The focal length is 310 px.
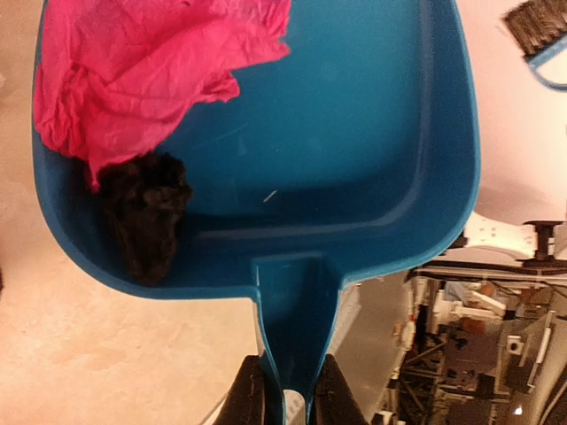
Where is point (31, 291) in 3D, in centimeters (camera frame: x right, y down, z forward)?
(-13.0, 4.0, 12.1)

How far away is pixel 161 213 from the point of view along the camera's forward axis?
84 millimetres

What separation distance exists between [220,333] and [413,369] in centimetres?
334.5

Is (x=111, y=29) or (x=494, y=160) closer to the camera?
(x=111, y=29)

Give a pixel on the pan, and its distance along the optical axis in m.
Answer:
[354, 159], 0.131 m

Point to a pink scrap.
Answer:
[142, 62]

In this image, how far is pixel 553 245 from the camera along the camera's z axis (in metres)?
0.472

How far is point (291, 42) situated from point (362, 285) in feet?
1.407

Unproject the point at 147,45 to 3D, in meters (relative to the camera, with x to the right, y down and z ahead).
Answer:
(-0.044, -0.054, 0.085)

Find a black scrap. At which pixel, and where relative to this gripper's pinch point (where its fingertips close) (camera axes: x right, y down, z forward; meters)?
(146,212), offset (-0.040, -0.051, -0.012)

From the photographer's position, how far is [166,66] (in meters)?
0.085

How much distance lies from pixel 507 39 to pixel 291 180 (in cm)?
60.2

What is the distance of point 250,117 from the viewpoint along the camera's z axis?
12.1 centimetres

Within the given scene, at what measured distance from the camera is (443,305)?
1.234m

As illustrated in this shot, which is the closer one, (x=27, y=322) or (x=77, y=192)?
(x=77, y=192)

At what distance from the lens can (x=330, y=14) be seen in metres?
0.127

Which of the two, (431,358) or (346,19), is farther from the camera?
(431,358)

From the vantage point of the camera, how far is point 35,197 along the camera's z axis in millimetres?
124

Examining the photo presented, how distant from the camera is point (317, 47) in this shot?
0.414 feet

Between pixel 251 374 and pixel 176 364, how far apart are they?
15.2cm
